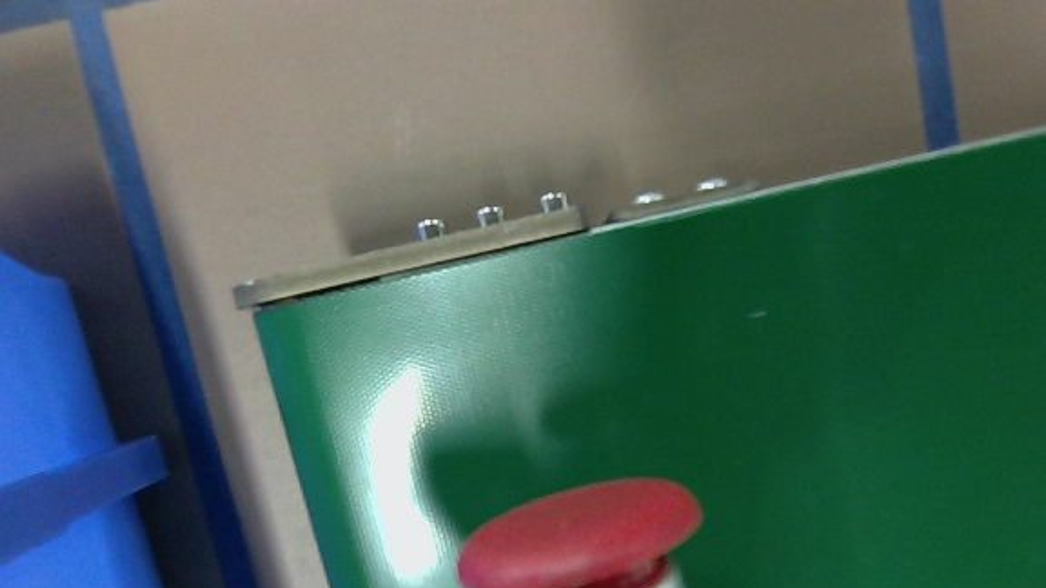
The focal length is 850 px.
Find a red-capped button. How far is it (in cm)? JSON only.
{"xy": [587, 534], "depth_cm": 14.0}
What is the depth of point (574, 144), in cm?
24.0
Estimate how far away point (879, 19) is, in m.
0.236
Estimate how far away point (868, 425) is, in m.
0.193
